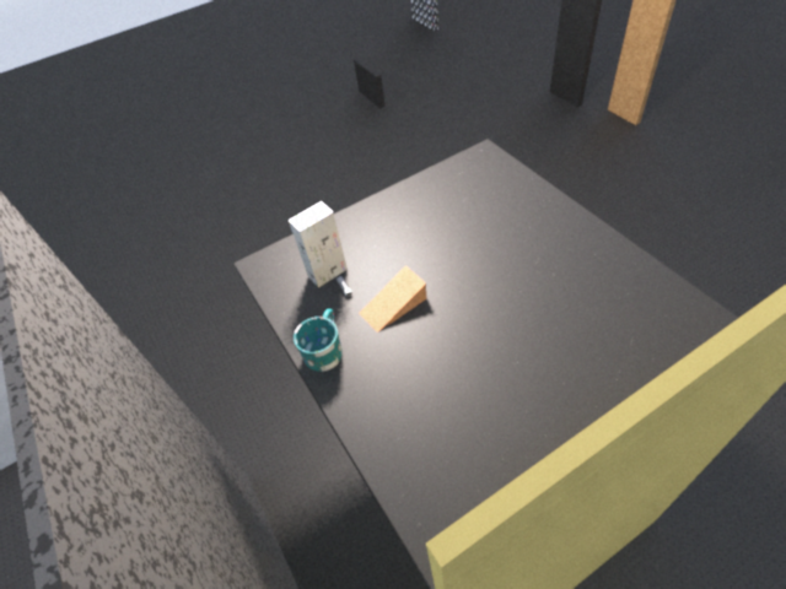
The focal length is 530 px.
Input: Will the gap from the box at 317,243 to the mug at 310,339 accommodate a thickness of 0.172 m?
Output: no
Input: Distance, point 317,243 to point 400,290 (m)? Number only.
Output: 0.191
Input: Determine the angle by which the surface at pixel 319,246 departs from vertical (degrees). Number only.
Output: 0
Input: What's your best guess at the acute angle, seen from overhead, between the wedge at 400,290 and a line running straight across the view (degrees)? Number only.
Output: 38
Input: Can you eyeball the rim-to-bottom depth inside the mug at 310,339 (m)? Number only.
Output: 0.060
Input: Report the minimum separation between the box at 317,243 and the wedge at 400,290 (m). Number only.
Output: 0.115
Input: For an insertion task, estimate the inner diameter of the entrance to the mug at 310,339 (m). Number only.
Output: 0.076
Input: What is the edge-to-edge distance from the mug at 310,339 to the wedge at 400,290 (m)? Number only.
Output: 0.058
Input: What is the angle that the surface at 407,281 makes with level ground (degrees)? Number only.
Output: 21
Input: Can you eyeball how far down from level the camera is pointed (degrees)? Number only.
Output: 50
